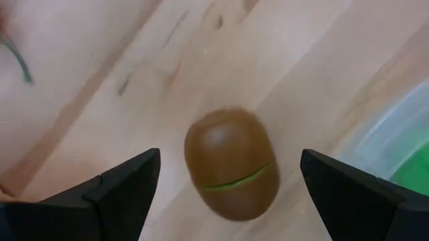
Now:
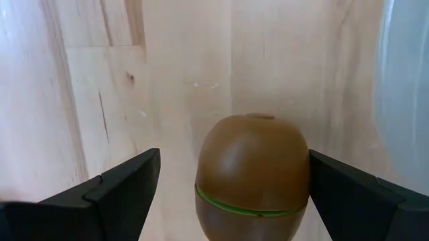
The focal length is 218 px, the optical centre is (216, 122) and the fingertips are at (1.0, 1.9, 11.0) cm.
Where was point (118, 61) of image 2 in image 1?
[223, 5]
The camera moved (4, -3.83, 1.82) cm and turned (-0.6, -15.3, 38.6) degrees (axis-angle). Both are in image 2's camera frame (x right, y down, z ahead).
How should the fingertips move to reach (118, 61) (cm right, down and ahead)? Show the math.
Match in image 1: (223, 5)
Lens distortion: small
With the camera's turn undone = (223, 5) rotated by (0.6, 15.3, -38.6) degrees = (201, 5)
Parallax in x = 201 − 118 = 83 px
Pixels from centre = 201 − 216 = -15 px
Depth = (focal length × move right − pixels from centre × move ahead) / parallax = (218 × 4 − (-15) × 1.82) / 83 = (872 − (-27.3)) / 83 = 899.3 / 83 = 10.8 cm
Right of the camera = (x − centre x) × depth / focal length = (118 − 216) × 10.8 / 218 = -4.9 cm
Down from the camera = (y − centre y) × depth / focal length = (61 − 122) × 10.8 / 218 = -3.0 cm
Offset = (right, down, depth) − fingertips = (-4.9, -3.0, 10.8) − (1.0, 1.9, 11.0) = (-5.9, -4.9, -0.2) cm
Between the fingers? no
